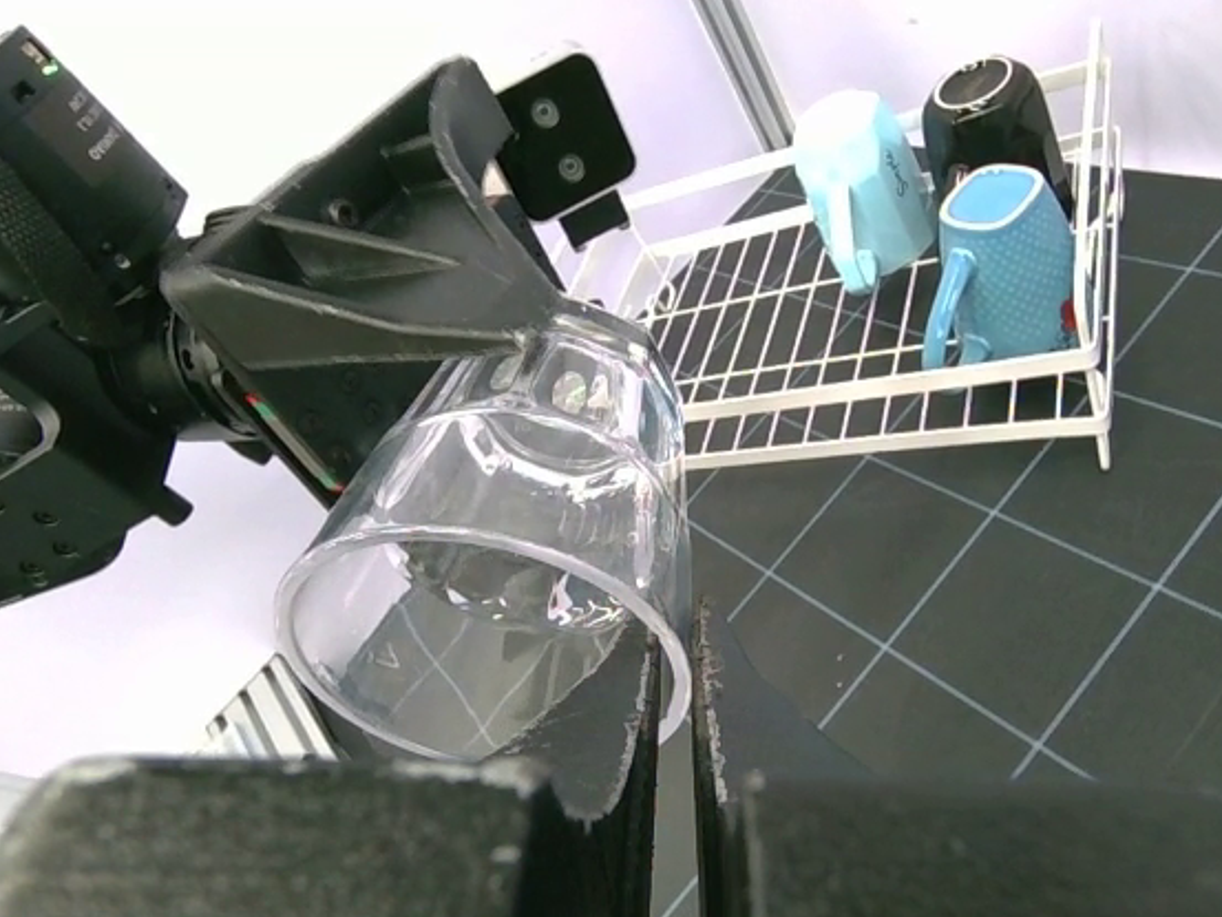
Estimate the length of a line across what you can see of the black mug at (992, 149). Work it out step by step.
Actual span ≈ 7.2 cm
Edge pixels: (932, 168), (1052, 131)
Span in the image = √((1052 − 932)² + (168 − 131)²) = 126 px
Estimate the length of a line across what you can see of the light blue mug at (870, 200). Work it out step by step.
Actual span ≈ 12.6 cm
Edge pixels: (820, 100), (903, 266)
Span in the image = √((903 − 820)² + (266 − 100)²) = 186 px
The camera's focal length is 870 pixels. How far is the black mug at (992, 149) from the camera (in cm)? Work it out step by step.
Distance = focal length × actual span / span in the image = 870 × 7.2 / 126 = 49.7 cm
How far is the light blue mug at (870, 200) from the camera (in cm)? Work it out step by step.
Distance = focal length × actual span / span in the image = 870 × 12.6 / 186 = 58.9 cm
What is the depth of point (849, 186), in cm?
57.6
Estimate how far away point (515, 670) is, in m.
0.163
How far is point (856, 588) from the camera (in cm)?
54.6
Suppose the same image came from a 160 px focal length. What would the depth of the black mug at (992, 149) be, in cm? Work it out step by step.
Distance = focal length × actual span / span in the image = 160 × 7.2 / 126 = 9.1 cm
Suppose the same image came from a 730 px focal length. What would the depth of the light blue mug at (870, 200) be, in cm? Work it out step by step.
Distance = focal length × actual span / span in the image = 730 × 12.6 / 186 = 49.5 cm
